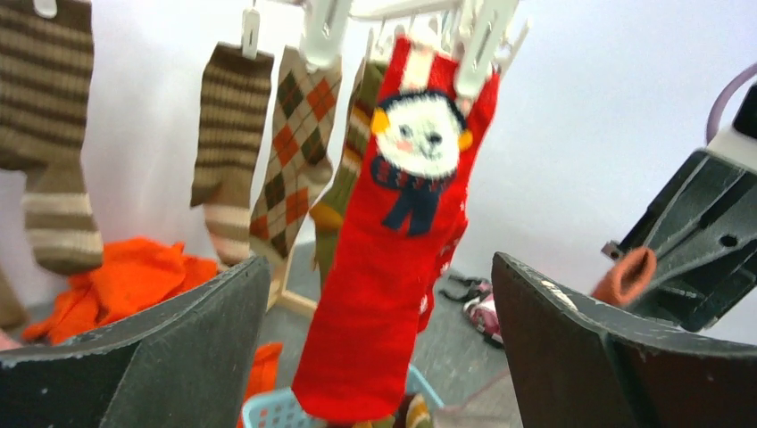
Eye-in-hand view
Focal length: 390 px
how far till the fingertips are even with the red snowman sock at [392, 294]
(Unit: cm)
approx. 3cm
